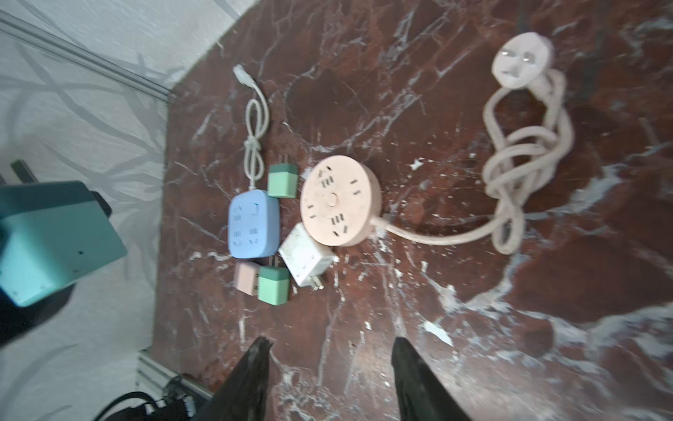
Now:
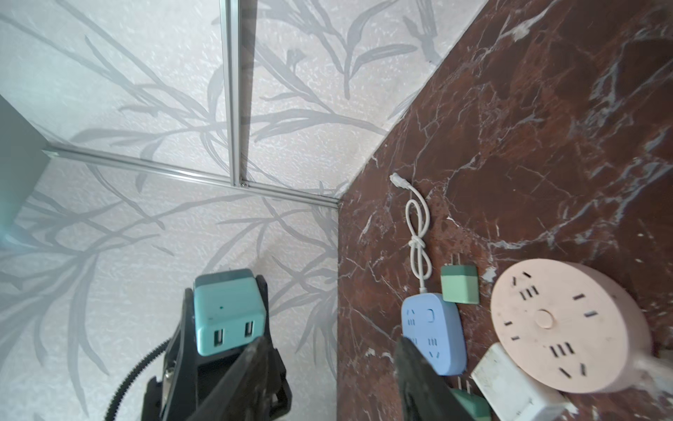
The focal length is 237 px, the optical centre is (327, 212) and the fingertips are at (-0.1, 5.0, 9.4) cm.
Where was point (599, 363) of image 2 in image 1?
[354, 223]
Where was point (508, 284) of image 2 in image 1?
[315, 176]
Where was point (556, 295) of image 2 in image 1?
[342, 181]
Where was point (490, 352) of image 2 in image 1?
[294, 230]
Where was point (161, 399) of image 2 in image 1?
out of view
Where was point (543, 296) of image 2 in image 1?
[335, 183]
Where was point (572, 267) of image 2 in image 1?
[355, 161]
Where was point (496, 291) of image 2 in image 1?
[307, 182]
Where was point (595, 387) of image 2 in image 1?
[348, 238]
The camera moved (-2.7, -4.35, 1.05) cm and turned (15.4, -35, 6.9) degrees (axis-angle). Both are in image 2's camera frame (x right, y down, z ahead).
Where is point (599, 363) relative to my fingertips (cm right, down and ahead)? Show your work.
Same point in image 1: (354, 223)
Lens distortion: small, but non-square pixels can throw off triangulation
Depth ≈ 17.5 cm
Right of the camera ≈ 20.1 cm
Down from the camera ≈ 10.5 cm
From the fingertips = (right, down, depth) - fingertips = (20.1, 10.5, 17.5) - (-0.1, 5.0, 9.4) = (20.2, 5.5, 8.1) cm
If I closed now, would that point be between the fingertips? no
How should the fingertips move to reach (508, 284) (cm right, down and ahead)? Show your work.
Same point in image 1: (315, 176)
Lens distortion: small, but non-square pixels can throw off triangulation
Depth ≈ 24.6 cm
Right of the camera ≈ 18.8 cm
Down from the camera ≈ 7.0 cm
From the fingertips = (right, down, depth) - fingertips = (18.8, 7.0, 24.6) - (-0.1, 5.0, 9.4) = (18.9, 2.0, 15.2) cm
If I closed now, would that point be between the fingertips? no
